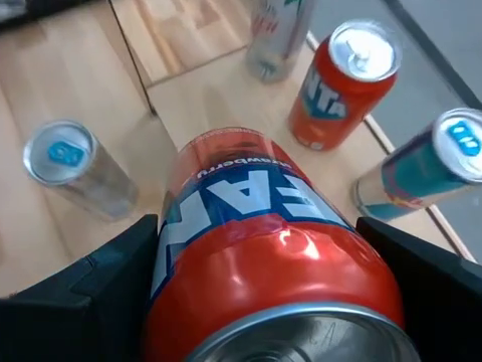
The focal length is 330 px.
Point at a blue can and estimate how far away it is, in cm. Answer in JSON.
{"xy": [457, 157], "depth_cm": 20.5}
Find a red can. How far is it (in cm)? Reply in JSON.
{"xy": [349, 79], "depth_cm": 23.5}
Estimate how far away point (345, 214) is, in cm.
32.6
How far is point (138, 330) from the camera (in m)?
0.08
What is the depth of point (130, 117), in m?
0.39
